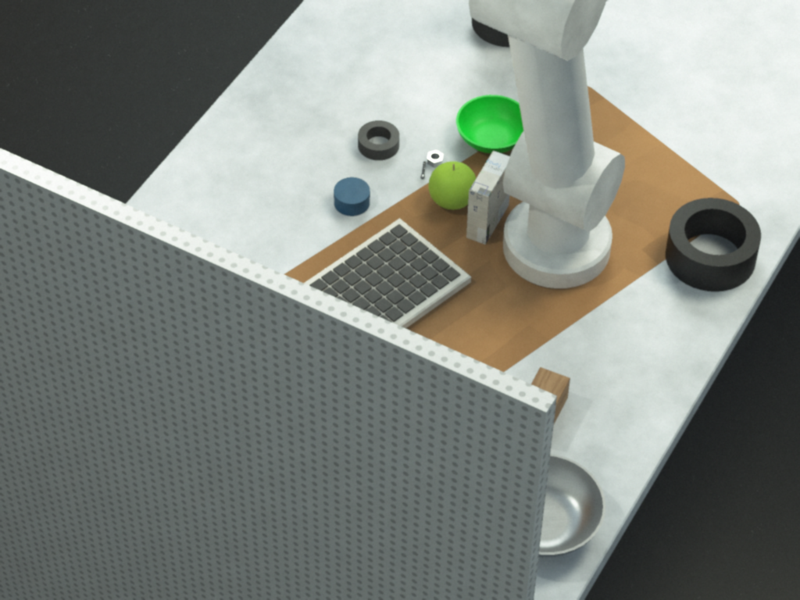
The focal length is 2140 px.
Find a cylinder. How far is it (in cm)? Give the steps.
Pixel: (351, 196)
Opposite edges: (351, 177), (351, 216)
Size in pixels = 216 - 177 = 39 px
Real size ~ 5.1 cm
Depth = focal length * real size / size in pixels = 2140 * 5.1 / 39 = 279.8 cm
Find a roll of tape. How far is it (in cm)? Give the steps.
Pixel: (719, 224)
Opposite edges: (668, 235), (757, 253)
Size in pixels = sqrt((757 - 668)**2 + (253 - 235)**2) = 91 px
Real size ~ 11.0 cm
Depth = focal length * real size / size in pixels = 2140 * 11.0 / 91 = 258.7 cm
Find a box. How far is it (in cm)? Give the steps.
Pixel: (487, 199)
Opposite edges: (486, 242), (491, 155)
Size in pixels = sqrt((491 - 486)**2 + (242 - 155)**2) = 87 px
Real size ~ 11.0 cm
Depth = focal length * real size / size in pixels = 2140 * 11.0 / 87 = 270.6 cm
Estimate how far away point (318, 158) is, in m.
2.77
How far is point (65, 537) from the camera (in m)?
2.48
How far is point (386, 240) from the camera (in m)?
2.66
